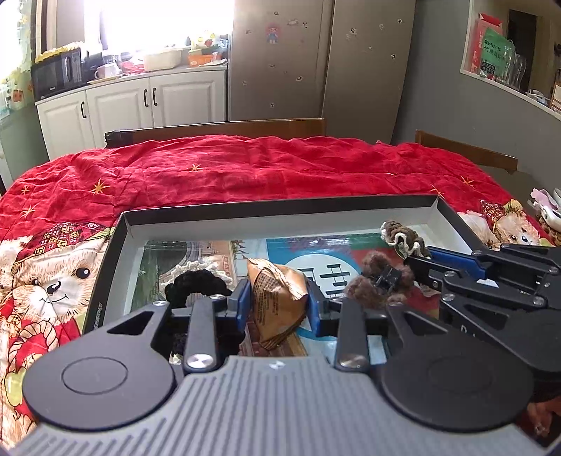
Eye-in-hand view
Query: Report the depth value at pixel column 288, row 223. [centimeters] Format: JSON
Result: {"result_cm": 22.5}
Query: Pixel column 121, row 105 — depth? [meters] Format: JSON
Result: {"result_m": 1.253}
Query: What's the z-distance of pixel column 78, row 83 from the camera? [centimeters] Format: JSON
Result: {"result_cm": 108.1}
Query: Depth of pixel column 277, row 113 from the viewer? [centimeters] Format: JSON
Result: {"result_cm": 116.2}
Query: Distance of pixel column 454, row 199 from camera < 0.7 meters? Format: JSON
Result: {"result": true}
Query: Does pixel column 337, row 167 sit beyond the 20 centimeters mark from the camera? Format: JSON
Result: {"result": true}
